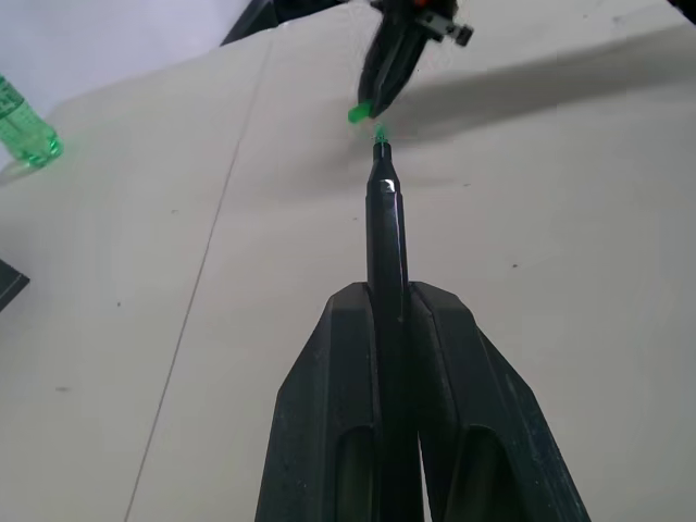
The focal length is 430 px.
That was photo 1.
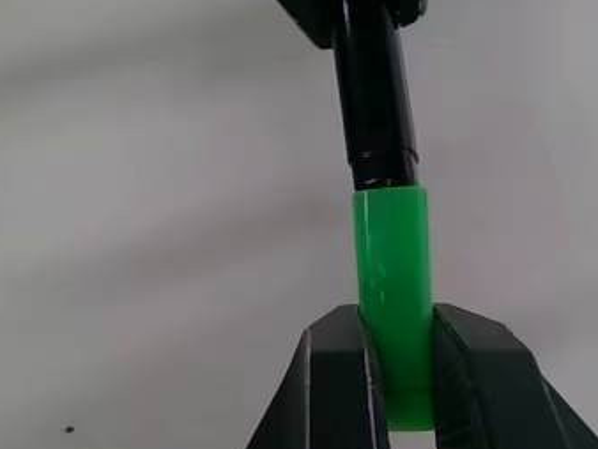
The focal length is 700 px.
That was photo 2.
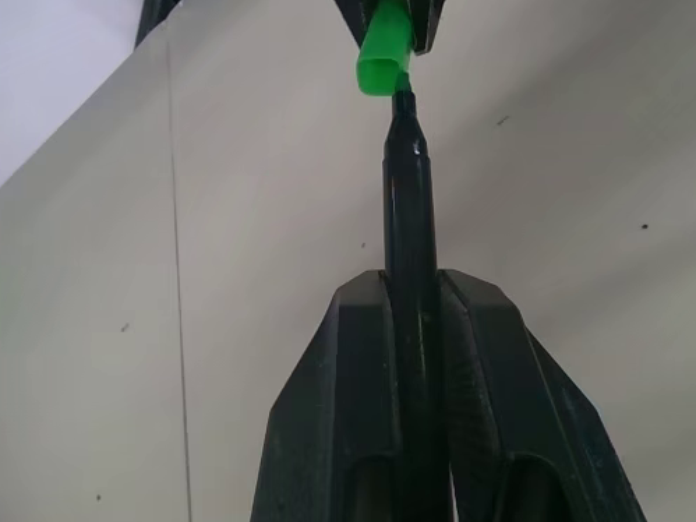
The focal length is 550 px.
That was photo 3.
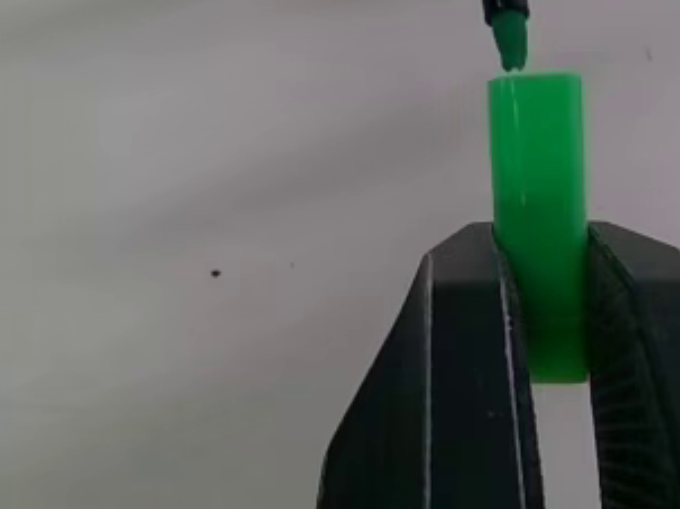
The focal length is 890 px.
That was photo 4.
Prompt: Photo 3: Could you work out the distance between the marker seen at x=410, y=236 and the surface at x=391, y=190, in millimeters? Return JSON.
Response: {"value_mm": 11}

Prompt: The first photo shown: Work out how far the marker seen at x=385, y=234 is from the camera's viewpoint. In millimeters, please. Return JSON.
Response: {"value_mm": 99}

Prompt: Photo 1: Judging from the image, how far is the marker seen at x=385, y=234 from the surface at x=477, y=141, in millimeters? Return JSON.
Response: {"value_mm": 235}

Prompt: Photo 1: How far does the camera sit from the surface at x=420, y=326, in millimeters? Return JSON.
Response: {"value_mm": 79}

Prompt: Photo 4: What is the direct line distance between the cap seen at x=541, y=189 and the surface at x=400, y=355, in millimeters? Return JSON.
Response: {"value_mm": 31}

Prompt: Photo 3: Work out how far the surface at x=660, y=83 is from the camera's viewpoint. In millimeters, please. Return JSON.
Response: {"value_mm": 181}

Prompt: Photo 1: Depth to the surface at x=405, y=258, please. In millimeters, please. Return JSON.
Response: {"value_mm": 97}

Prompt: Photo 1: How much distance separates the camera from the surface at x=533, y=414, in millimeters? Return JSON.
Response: {"value_mm": 62}

